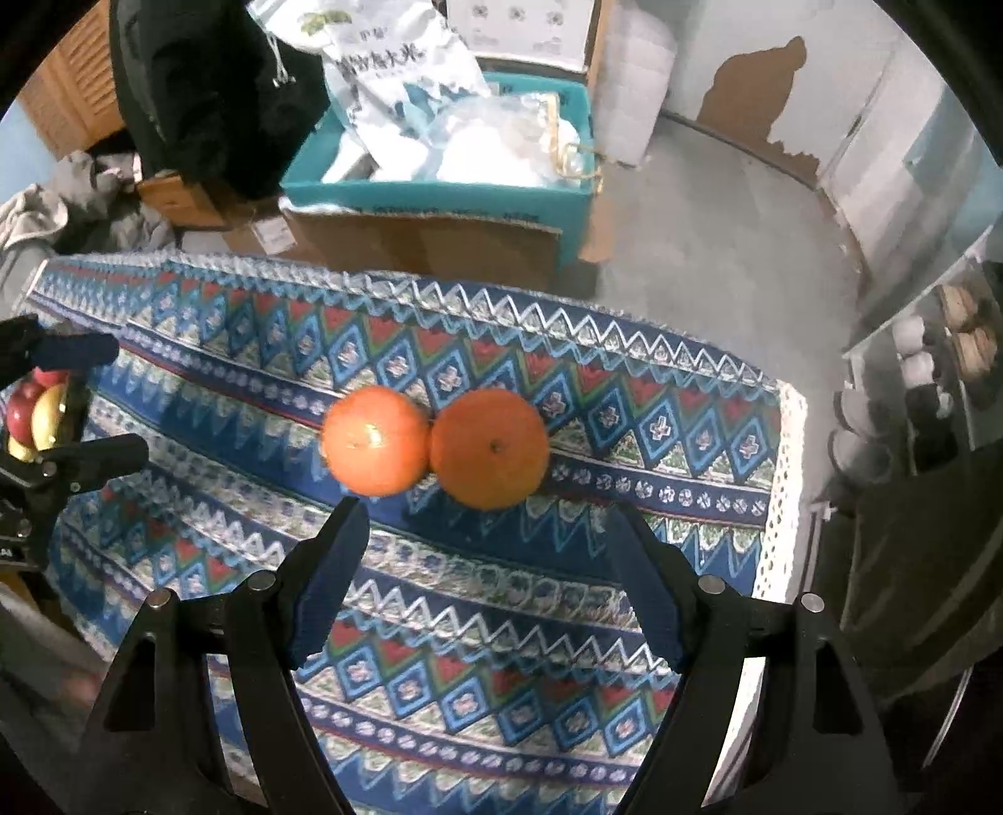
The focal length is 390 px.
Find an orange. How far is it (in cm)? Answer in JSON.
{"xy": [489, 445], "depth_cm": 19.3}
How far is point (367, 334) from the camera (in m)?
0.26
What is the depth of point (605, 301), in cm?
70.8
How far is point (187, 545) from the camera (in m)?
0.22
